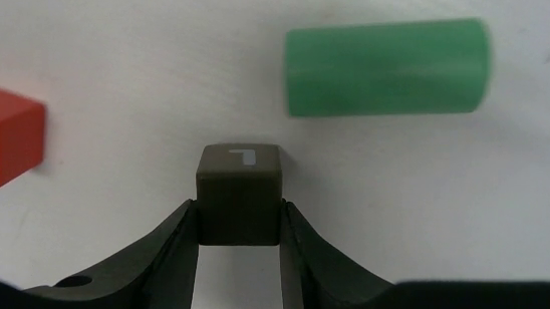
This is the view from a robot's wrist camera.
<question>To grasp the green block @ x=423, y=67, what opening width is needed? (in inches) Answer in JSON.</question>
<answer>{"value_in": 1.1}</answer>
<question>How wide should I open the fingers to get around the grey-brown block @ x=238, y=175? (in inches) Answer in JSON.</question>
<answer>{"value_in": 1.1}</answer>
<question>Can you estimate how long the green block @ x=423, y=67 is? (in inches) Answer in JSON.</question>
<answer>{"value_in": 2.3}</answer>
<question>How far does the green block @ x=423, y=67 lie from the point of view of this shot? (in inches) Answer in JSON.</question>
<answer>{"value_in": 4.6}</answer>
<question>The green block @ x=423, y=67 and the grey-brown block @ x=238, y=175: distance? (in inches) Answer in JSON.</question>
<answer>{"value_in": 2.6}</answer>
